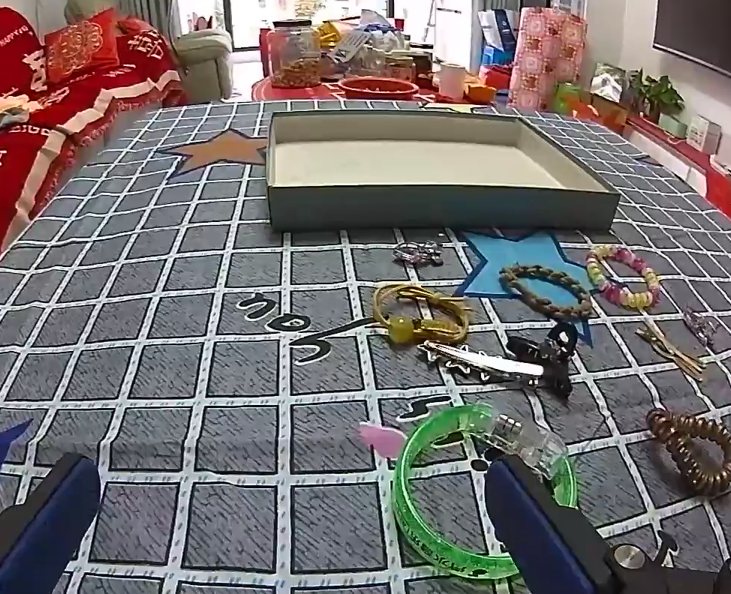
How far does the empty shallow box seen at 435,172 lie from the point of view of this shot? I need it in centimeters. 42.4 cm
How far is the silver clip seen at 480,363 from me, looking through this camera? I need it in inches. 8.8 in
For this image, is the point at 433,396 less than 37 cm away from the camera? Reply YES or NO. YES
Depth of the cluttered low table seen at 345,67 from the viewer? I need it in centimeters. 138.3 cm
